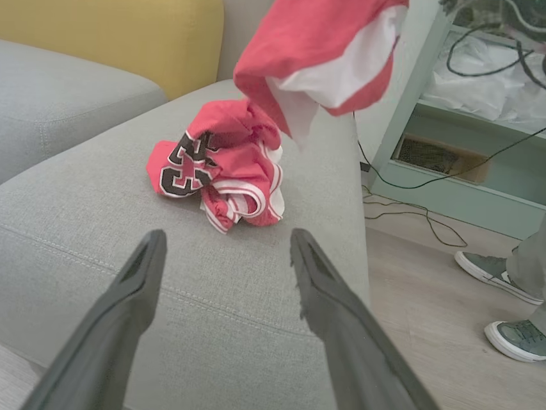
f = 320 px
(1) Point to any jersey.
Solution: column 212, row 166
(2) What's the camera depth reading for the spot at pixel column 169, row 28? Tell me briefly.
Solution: Roughly 39.1 inches from the viewpoint.
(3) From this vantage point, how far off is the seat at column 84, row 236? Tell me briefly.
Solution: Somewhere near 14.1 inches.
